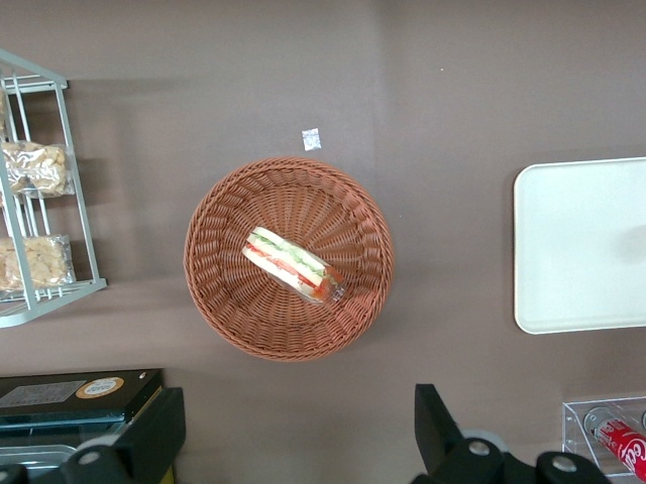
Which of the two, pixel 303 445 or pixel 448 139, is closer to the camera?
pixel 448 139

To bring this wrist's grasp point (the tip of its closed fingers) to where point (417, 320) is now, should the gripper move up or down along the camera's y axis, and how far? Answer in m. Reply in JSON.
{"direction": "down", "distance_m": 0.063}

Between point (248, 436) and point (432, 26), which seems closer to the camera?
point (432, 26)

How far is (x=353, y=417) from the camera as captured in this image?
646 mm

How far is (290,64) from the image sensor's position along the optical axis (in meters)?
0.573

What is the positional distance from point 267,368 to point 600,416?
542 mm

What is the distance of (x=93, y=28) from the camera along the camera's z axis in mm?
567

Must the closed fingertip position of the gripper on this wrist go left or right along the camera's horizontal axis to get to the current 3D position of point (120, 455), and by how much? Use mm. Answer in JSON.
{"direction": "left", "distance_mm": 45}

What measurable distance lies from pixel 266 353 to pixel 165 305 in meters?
0.188

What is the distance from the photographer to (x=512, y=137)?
1.916 feet

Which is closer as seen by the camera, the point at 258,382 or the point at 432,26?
the point at 432,26

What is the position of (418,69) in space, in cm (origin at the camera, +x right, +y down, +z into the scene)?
(13.6, -26.3, 57.3)

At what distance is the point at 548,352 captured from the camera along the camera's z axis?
62.8 cm

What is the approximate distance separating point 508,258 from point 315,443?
0.435 m

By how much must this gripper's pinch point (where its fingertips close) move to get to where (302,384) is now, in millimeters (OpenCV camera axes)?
(-27, 171, 475)

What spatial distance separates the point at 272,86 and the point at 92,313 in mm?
456

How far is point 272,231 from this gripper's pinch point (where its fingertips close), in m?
0.434

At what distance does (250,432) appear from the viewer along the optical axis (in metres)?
0.651

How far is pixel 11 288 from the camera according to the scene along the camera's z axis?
49.3 cm

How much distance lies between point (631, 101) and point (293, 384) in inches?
26.50

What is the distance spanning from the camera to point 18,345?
0.633 meters

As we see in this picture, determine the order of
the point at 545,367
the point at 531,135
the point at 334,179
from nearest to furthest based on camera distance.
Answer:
1. the point at 334,179
2. the point at 531,135
3. the point at 545,367

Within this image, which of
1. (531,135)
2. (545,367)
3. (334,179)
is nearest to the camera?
(334,179)

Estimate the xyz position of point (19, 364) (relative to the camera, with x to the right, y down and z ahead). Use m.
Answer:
(-0.501, 0.191, 0.637)

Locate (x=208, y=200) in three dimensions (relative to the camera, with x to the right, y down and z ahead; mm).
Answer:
(-163, -66, 542)

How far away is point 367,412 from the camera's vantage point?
644 mm

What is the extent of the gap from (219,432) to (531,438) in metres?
0.521
